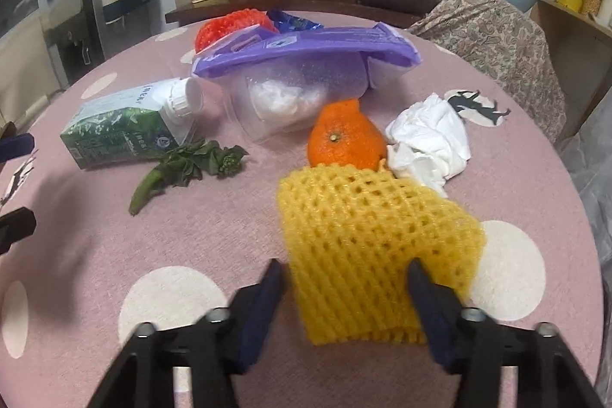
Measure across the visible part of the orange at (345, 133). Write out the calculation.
Real size ≈ 4.5 cm
Edge pixels: (311, 131), (383, 136)
Size in pixels = √((383 − 311)² + (136 − 131)²) = 72 px
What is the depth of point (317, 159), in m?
0.153
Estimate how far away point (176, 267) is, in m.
0.120
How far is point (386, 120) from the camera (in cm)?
21.3
